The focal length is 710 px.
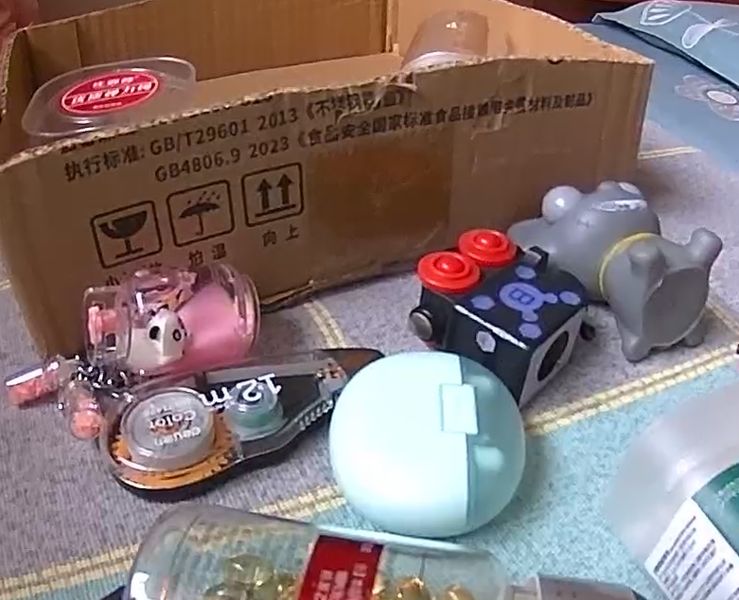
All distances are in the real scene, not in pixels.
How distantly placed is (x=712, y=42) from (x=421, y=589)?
1.08 metres

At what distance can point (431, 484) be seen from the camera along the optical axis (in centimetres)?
16.5

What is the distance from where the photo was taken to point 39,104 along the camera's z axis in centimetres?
27.7

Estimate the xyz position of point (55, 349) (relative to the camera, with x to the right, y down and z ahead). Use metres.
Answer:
(-0.105, 0.014, 0.220)

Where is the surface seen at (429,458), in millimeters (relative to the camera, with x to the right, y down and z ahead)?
(15, 39, 170)

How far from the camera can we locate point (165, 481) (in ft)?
0.60

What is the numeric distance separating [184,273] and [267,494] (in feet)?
0.25

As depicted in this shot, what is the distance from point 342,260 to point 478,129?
69mm

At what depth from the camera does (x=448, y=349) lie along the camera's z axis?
21.8 centimetres

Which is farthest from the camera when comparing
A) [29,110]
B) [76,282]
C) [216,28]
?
[216,28]

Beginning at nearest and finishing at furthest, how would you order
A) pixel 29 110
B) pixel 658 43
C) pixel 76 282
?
pixel 76 282
pixel 29 110
pixel 658 43

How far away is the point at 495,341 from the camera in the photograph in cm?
20.3

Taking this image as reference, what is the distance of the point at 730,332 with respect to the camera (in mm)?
251

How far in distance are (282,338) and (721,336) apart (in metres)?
0.17

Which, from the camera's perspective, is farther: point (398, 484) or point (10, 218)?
point (10, 218)

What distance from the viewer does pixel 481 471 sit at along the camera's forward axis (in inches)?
6.61

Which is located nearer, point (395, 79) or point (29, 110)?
point (395, 79)

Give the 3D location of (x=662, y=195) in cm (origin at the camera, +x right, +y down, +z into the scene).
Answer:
(15.1, -5.9, 34.5)

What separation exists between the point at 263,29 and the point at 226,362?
30.0 cm

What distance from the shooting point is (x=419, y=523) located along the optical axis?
6.51 inches

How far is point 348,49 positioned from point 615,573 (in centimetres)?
39.8

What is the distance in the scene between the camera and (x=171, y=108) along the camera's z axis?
27.0 centimetres

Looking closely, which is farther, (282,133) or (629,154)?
(629,154)
